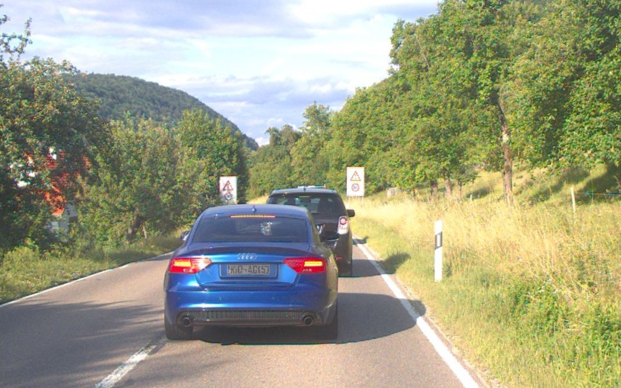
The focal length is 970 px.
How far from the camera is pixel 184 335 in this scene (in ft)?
32.9

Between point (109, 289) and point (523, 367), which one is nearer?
point (523, 367)

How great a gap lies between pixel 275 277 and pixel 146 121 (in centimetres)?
4034

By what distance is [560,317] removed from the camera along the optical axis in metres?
10.1

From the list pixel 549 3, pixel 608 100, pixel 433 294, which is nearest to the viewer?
pixel 433 294

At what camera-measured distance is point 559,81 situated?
82.4ft

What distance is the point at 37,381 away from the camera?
322 inches

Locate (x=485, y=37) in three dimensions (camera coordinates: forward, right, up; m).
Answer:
(29.06, 5.28, 4.48)

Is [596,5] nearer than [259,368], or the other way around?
[259,368]

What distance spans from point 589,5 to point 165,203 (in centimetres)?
2891

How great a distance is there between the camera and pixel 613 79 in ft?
79.3

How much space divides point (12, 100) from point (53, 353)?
18.8 metres

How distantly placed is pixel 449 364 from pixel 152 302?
6501 millimetres

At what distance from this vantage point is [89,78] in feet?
91.8

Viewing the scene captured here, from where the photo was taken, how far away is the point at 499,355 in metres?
8.91

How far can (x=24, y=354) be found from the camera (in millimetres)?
9631

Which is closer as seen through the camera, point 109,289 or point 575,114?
point 109,289

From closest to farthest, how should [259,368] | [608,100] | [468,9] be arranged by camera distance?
[259,368] < [608,100] < [468,9]

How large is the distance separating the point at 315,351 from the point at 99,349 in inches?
86.6

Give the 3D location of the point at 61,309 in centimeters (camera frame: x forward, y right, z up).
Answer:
(1377, -349, -154)

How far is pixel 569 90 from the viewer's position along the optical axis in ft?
84.3

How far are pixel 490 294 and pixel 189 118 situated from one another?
6775 cm

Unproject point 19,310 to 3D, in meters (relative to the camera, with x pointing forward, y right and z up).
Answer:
(13.95, -4.11, -1.57)
